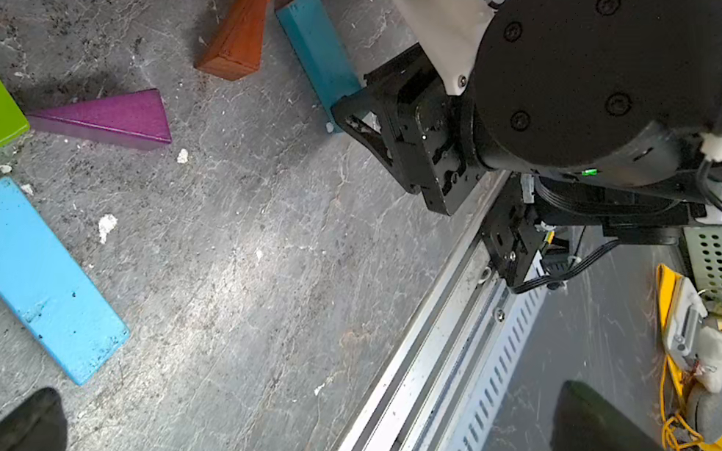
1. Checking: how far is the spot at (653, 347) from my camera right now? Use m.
The distance from the camera to the spot at (653, 347) is 0.747 m.
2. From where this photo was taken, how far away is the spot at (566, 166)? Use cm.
The spot at (566, 166) sits 14.8 cm from the camera.
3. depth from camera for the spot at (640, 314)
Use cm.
The spot at (640, 314) sits 72.4 cm from the camera.
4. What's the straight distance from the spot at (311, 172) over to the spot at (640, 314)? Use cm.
Measured point to point, the spot at (311, 172) and the spot at (640, 314) are 58.2 cm apart.
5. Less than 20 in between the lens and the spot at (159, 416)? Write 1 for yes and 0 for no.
1
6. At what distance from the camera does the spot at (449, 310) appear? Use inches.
Looking through the camera, the spot at (449, 310) is about 16.8 in away.
